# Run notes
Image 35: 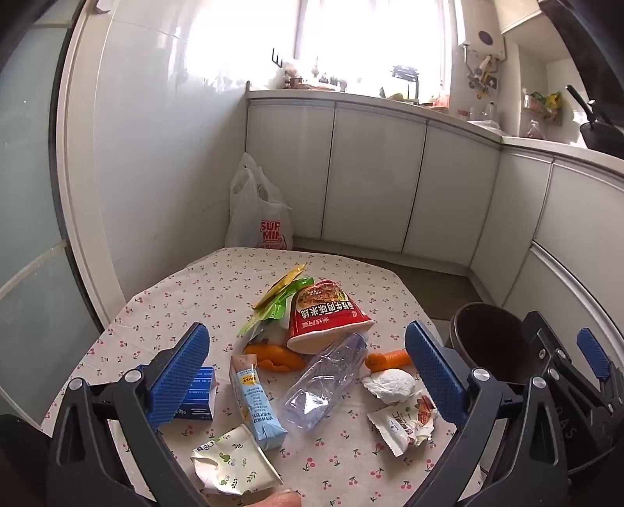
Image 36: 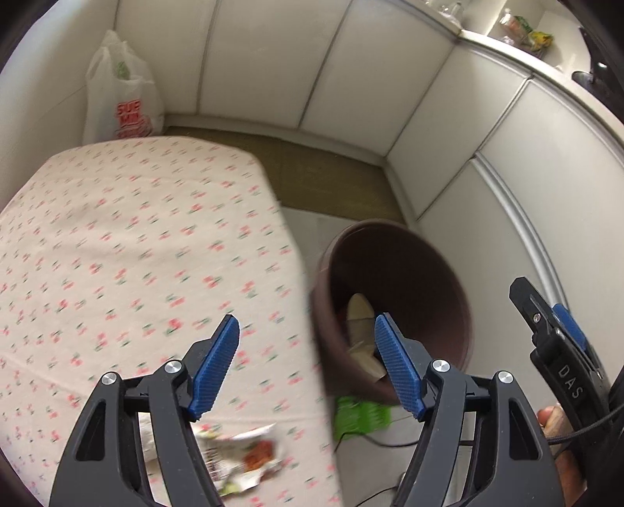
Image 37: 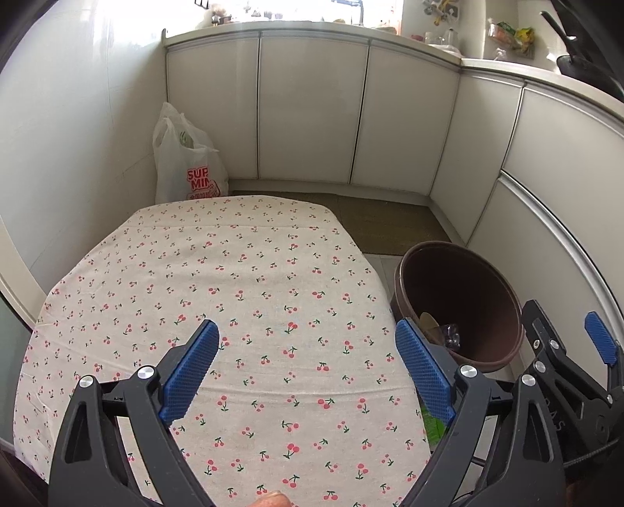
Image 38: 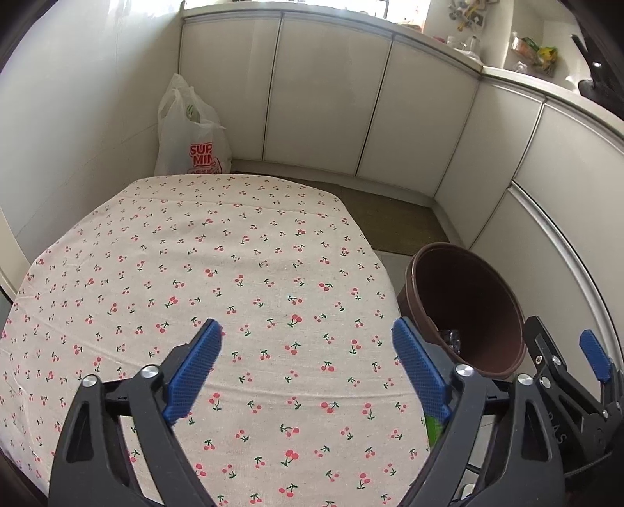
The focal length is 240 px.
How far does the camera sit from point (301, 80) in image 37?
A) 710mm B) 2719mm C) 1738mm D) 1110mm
A
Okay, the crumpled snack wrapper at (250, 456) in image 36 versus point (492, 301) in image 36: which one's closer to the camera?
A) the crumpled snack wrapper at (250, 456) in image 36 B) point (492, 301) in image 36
A
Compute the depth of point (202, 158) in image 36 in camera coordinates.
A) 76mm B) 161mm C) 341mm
C
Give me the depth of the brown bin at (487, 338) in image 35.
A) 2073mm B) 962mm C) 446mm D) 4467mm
C
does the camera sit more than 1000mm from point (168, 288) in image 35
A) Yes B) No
B
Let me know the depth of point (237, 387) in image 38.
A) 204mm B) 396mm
A
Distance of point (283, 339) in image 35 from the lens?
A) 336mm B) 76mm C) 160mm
A
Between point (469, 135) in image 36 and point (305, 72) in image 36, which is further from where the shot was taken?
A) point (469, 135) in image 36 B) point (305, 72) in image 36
B
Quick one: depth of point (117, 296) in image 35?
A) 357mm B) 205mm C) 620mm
A
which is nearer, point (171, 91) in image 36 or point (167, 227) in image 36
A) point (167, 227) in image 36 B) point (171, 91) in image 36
A
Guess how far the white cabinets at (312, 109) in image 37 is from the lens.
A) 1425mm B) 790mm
B
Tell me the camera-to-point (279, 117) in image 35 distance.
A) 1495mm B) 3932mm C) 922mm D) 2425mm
C
